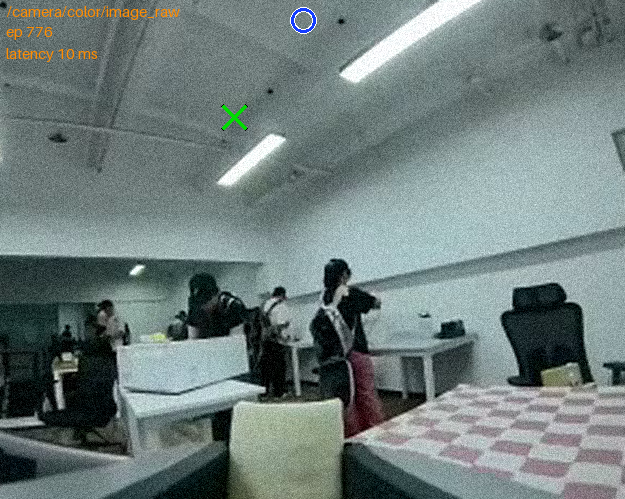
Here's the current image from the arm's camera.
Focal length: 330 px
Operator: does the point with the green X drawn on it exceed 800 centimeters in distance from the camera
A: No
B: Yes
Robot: A: No
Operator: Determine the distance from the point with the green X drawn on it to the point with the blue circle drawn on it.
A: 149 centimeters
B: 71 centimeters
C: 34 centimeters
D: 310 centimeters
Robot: A: 149 centimeters
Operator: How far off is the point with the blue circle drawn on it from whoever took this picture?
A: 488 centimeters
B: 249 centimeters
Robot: B: 249 centimeters
